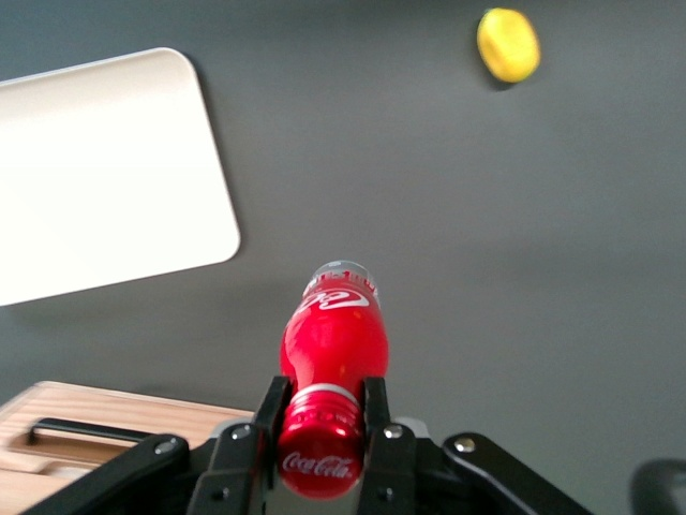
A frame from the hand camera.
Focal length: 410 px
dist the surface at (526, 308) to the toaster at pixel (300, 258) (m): Toaster not found.
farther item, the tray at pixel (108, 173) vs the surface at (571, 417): surface at (571, 417)
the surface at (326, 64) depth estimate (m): 0.496
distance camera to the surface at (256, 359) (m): 0.586
